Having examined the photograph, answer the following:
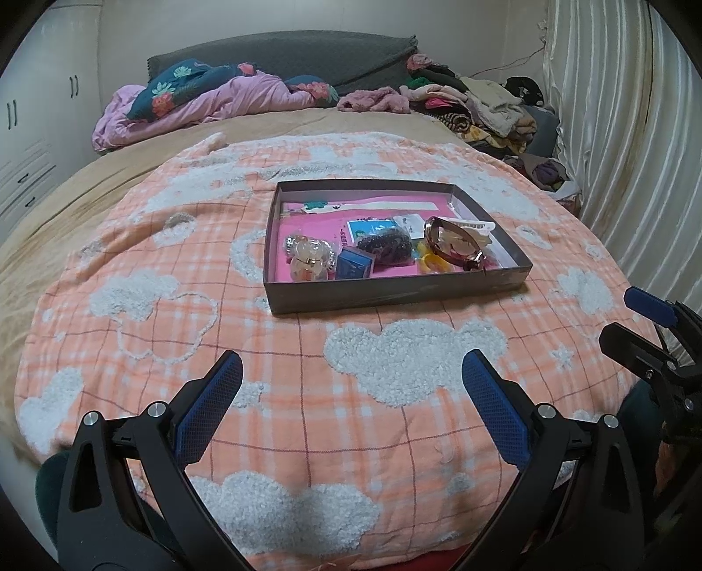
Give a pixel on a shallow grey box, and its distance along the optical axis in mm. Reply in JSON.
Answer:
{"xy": [395, 296], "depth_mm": 257}

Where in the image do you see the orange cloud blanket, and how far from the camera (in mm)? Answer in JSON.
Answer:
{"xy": [306, 374], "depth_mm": 208}

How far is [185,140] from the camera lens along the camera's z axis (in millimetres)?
843

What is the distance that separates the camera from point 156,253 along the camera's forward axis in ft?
1.00

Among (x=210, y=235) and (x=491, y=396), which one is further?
(x=210, y=235)

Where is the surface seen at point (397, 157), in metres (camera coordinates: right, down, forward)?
(0.121, -0.318, 0.645)

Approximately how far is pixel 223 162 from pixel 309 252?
47.6 cm

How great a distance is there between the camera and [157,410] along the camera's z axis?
59 mm

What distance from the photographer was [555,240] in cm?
39.7

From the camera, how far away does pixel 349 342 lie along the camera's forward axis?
234mm

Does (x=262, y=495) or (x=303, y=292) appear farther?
(x=303, y=292)

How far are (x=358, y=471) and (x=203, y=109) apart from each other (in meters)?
1.60

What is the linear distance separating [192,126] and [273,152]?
95.0 centimetres

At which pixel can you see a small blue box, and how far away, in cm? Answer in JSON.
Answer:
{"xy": [353, 265], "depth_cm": 24.4}

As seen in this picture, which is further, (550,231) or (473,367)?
(550,231)

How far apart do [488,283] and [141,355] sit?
0.37m

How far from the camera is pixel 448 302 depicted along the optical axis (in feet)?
0.91

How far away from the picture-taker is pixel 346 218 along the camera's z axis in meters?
0.38

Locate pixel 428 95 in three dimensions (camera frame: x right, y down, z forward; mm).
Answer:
(497, -1165, 1377)

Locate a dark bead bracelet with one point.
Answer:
(388, 247)

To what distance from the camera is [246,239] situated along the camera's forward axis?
1.079ft
